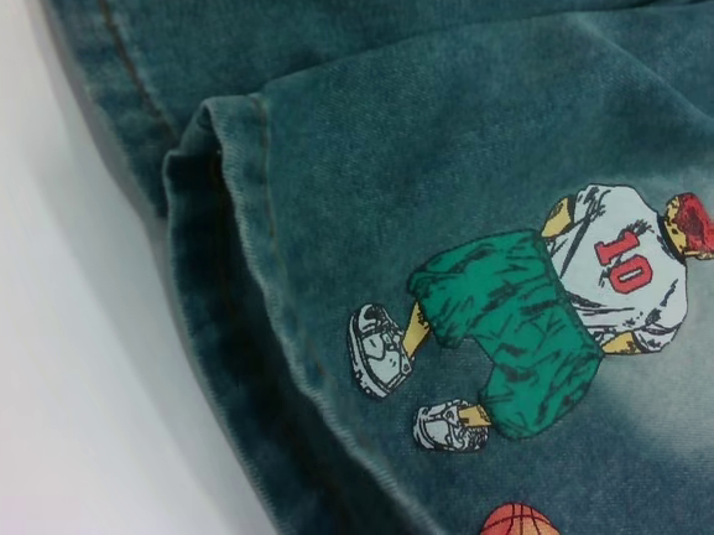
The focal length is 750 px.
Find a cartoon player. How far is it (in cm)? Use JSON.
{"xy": [550, 300], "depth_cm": 24.0}
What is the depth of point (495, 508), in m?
0.206
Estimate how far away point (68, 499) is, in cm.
16.8
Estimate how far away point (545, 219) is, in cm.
24.7
